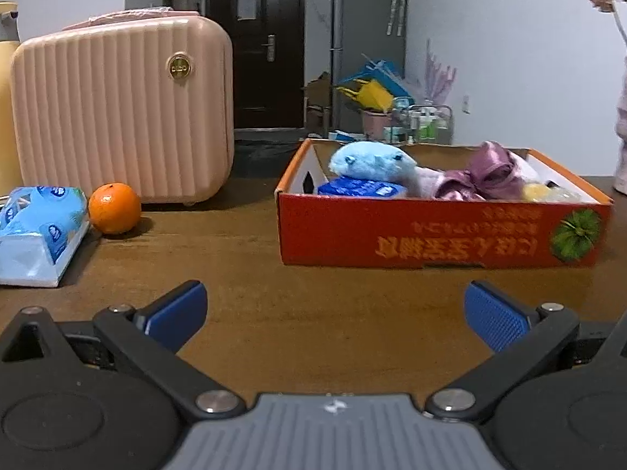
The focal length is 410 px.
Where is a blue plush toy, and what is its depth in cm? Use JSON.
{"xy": [364, 158], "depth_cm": 40.6}
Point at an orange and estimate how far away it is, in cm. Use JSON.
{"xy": [115, 205], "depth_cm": 39.2}
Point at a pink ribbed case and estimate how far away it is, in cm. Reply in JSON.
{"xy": [100, 105], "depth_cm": 42.0}
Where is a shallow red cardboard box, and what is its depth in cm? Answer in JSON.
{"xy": [346, 232], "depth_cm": 35.1}
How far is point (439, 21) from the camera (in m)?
2.18
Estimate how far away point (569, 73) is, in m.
1.06
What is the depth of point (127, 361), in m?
0.07
